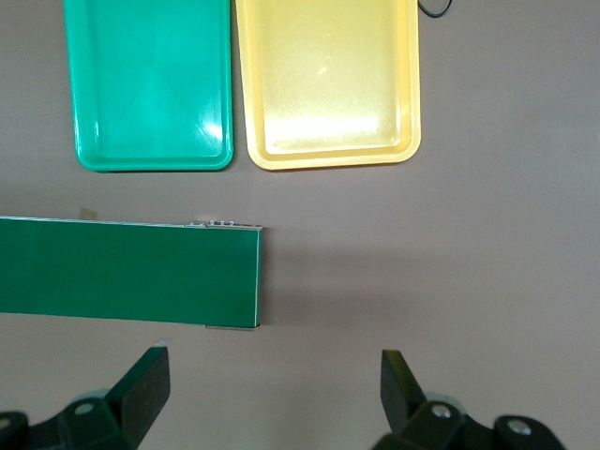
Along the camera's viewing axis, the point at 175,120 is 583 mm out.
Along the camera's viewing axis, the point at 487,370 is 616 mm out.
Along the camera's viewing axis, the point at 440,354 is 615 mm out.
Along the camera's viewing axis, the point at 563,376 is 612 mm out.
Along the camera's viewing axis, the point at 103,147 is 592 mm out.
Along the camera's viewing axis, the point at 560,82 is 555 mm out.
